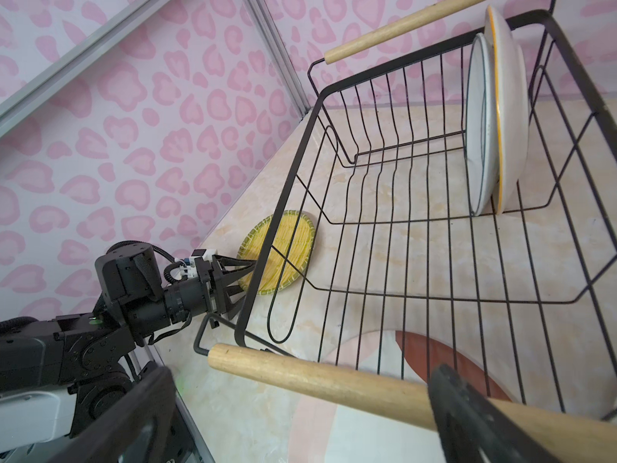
Splitting the photo down the middle, which half would be safe to throw away if the part of the dish rack near (536, 286) is needed, left or right?
[A] left
[B] right

[A]

If the gripper slid straight sideways into the wooden handle near (580, 439), which side of the wooden handle near (580, 439), as the camera sees it, would not take the hit, right or left?
[A] right
[B] left

[A]

In a horizontally flipped, selfie-style version of this photo, is the dish rack near (536, 286) on the right or left?
[A] left
[B] right

[A]

Which edge of the wooden handle near (580, 439), left or right as the camera sees it, should a person grab to hold it at the end nearest the gripper?
[A] left
[B] right

[A]

